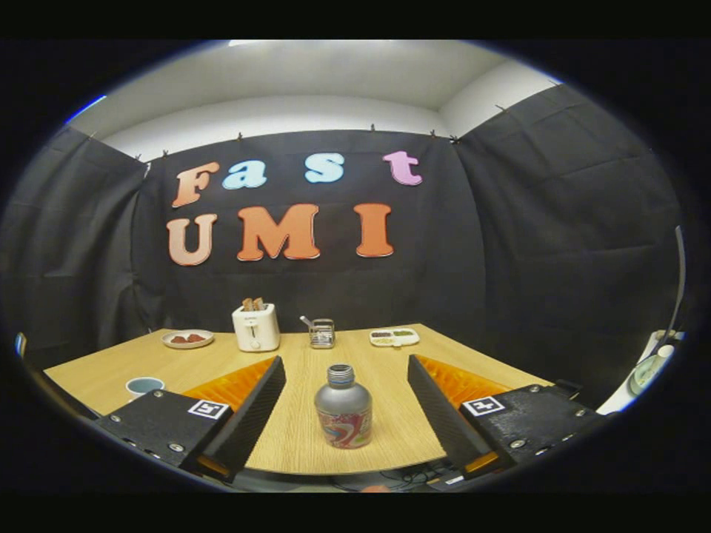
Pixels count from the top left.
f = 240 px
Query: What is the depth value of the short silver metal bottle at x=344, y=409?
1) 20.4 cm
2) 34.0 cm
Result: 1
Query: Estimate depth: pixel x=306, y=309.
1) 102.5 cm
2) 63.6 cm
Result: 1
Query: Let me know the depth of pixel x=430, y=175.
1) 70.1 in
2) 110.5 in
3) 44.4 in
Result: 3
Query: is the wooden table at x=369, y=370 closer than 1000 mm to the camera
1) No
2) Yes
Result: 2
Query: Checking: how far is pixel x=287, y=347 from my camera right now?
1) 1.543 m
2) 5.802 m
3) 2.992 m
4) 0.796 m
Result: 4
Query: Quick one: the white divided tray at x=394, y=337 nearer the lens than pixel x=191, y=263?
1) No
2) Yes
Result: 2
